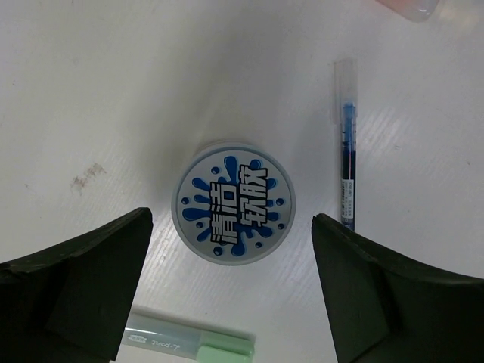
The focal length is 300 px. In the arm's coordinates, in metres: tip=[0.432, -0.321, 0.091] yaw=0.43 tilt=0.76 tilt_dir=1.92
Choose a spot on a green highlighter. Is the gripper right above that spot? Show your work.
Green highlighter: pixel (189, 344)
Spot straight below the gripper: (229, 216)
Gap right in the image ≈ -0.029 m
Gap up in the image ≈ -0.116 m
Image right, in the arm's axes = (cos(yaw), sin(yaw)) = (cos(0.43), sin(0.43)) = (0.909, 0.417)
Image up, in the arm's axes = (-sin(yaw), cos(yaw)) = (-0.417, 0.909)
Move = gap right × image right + gap up × image up = -0.029 × (0.909, 0.417) + (-0.116) × (-0.417, 0.909) = (0.022, -0.118) m
New position = tip + move = (0.432, -0.321) + (0.022, -0.118) = (0.454, -0.439) m
Distance to move = √(0.022² + (-0.118)²) = 0.120 m
Lined up (within 0.02 m)? 0.120 ≥ 0.02, so no
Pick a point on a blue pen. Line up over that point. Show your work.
Blue pen: pixel (345, 166)
Spot straight below the gripper: (229, 216)
Gap right in the image ≈ 0.087 m
Gap up in the image ≈ 0.020 m
Image right, in the arm's axes = (cos(yaw), sin(yaw)) = (cos(0.43), sin(0.43)) = (0.909, 0.417)
Image up, in the arm's axes = (-sin(yaw), cos(yaw)) = (-0.417, 0.909)
Move = gap right × image right + gap up × image up = 0.087 × (0.909, 0.417) + 0.020 × (-0.417, 0.909) = (0.071, 0.054) m
New position = tip + move = (0.432, -0.321) + (0.071, 0.054) = (0.503, -0.267) m
Distance to move = √(0.071² + 0.054²) = 0.089 m
Lined up before moving (within 0.02 m)? 0.089 ≥ 0.02, so no
